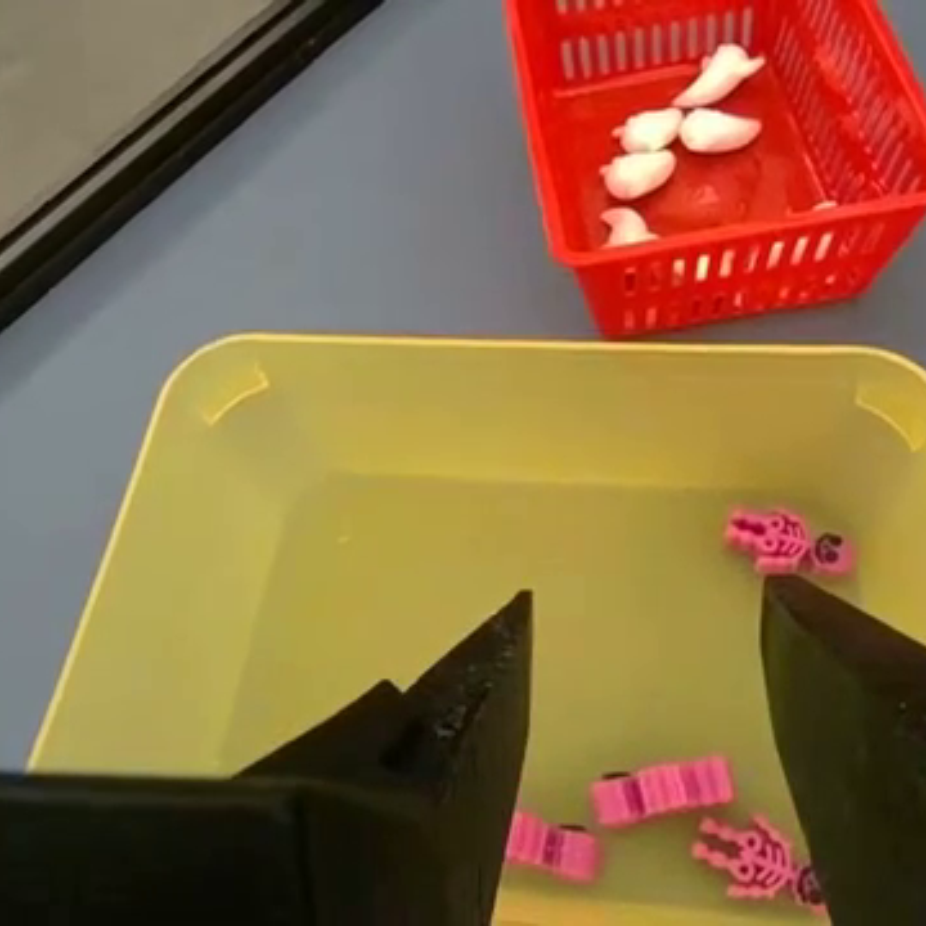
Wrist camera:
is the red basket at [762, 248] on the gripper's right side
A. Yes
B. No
A.
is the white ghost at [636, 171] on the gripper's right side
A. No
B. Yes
B.
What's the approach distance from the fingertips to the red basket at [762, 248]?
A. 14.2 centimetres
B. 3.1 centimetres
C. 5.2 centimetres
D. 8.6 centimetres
A.
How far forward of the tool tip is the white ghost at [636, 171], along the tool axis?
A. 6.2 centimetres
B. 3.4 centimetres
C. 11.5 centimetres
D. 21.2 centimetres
D.
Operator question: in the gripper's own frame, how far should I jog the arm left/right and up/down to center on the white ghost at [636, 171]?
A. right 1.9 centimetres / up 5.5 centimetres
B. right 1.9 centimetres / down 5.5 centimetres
A.
